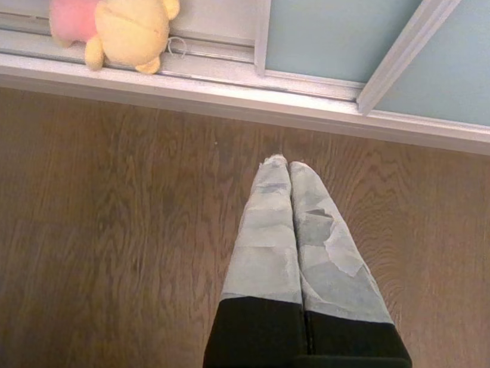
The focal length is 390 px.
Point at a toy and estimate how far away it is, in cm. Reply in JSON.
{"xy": [115, 16], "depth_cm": 50.3}
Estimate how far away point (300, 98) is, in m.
0.57
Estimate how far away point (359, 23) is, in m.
0.42
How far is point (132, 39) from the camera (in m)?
0.51
